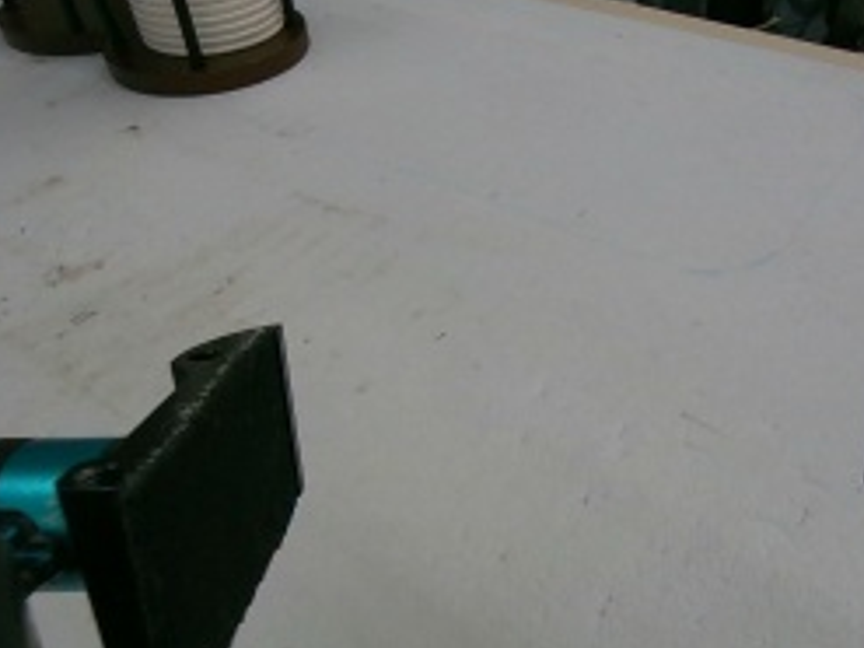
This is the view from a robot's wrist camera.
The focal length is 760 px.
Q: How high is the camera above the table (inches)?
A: 6.5
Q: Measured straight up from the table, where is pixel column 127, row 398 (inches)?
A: 0.0
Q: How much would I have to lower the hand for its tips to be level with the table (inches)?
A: 3.1
